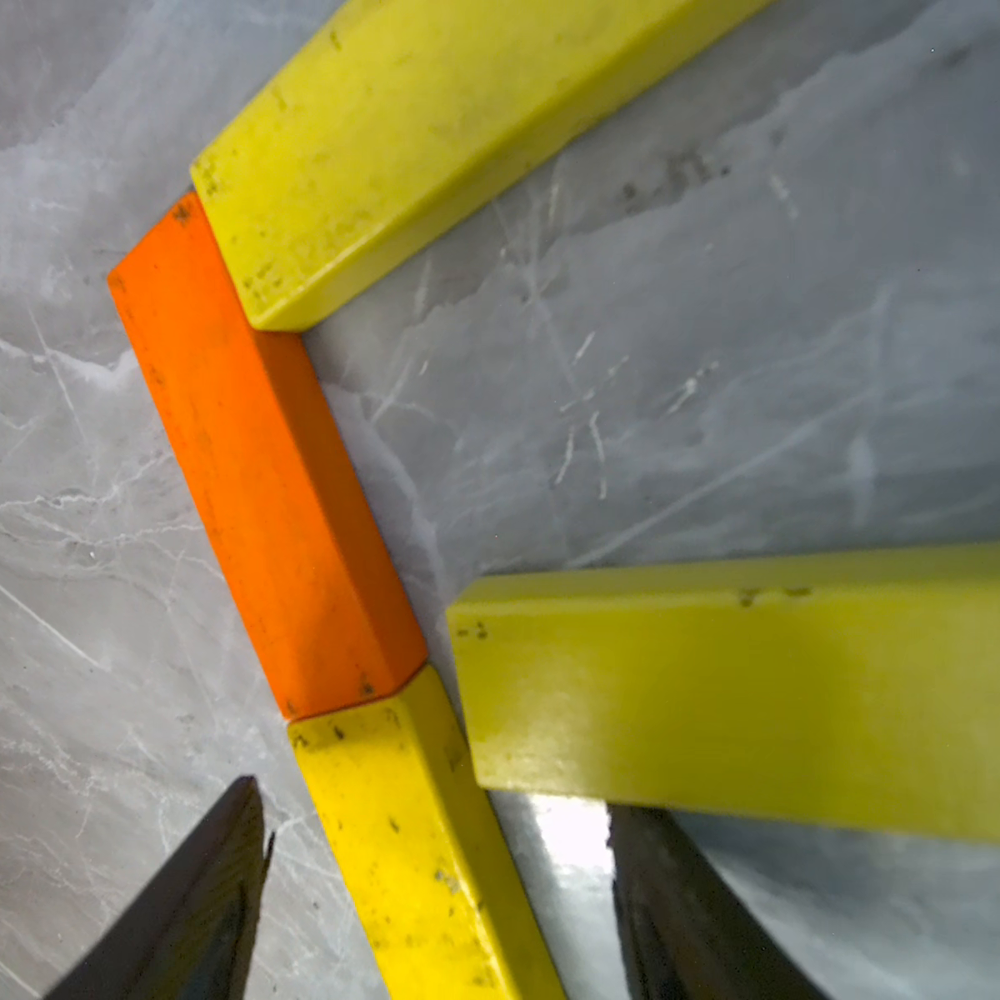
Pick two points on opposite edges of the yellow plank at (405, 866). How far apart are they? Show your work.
Actual span ≈ 3.2 cm
Edge pixels: (349, 889), (499, 830)
Span in the image = √((499 - 349)² + (889 - 830)²) = 161 px
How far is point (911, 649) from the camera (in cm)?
6.4
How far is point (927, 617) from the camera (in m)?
0.063
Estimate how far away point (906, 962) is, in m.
0.083
